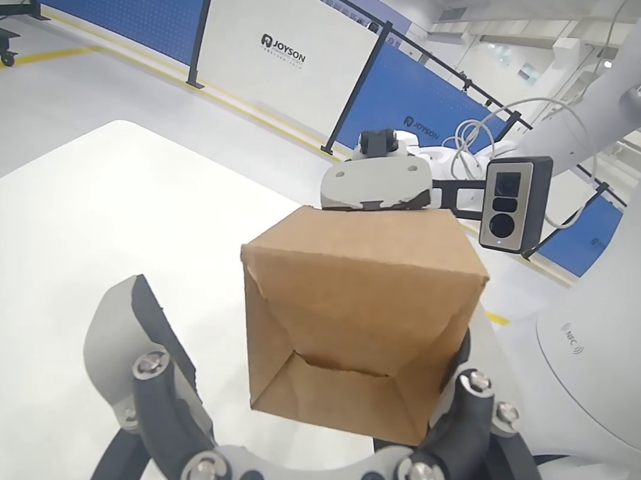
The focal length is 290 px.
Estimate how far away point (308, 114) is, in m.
2.815
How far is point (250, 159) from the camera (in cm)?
214.7
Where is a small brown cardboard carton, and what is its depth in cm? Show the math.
Position in the image: (359, 305)
Endpoints: (246, 323), (467, 328)
Span in pixels = √((467 - 246)² + (328 - 323)²) = 221 px
Physical span ≈ 8.5 cm
Distance from the camera = focal length · physical span / span in pixels = 290 · 8.5 / 221 = 11.2 cm
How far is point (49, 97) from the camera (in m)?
1.571
